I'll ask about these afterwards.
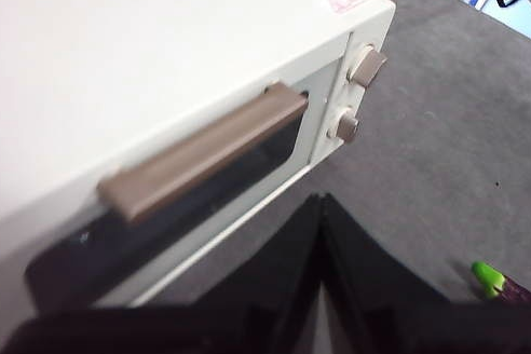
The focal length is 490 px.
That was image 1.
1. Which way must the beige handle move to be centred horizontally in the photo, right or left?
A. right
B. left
A
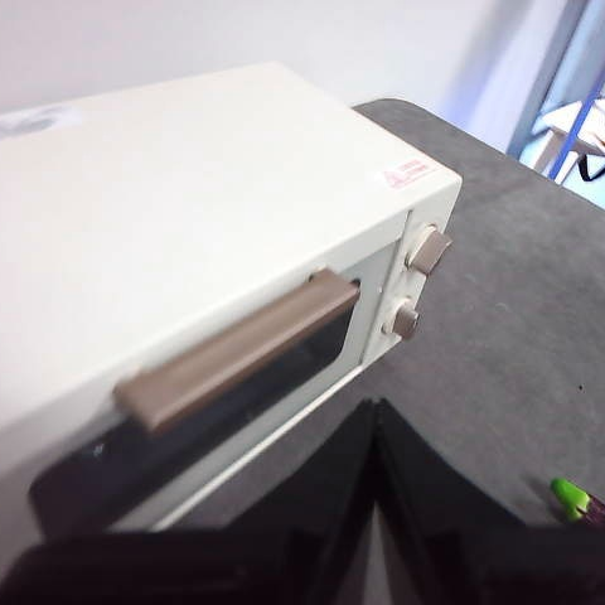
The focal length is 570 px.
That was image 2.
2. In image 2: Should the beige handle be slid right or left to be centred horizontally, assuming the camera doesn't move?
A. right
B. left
A
